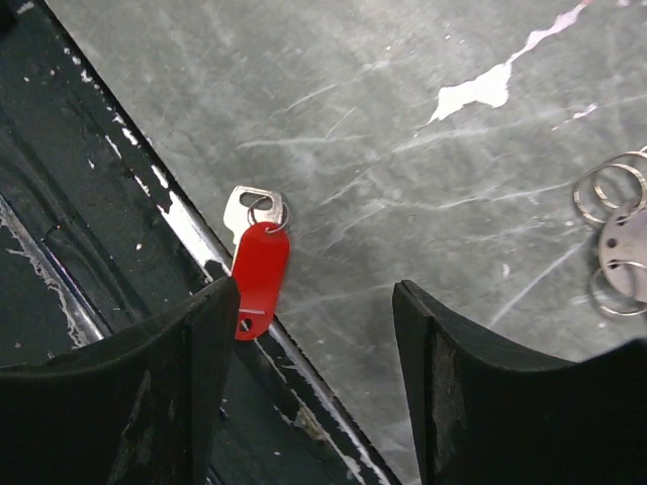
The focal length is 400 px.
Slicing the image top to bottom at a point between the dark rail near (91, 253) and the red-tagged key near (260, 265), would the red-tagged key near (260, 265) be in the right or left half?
Right

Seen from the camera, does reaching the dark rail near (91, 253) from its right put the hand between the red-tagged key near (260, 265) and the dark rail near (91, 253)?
Yes

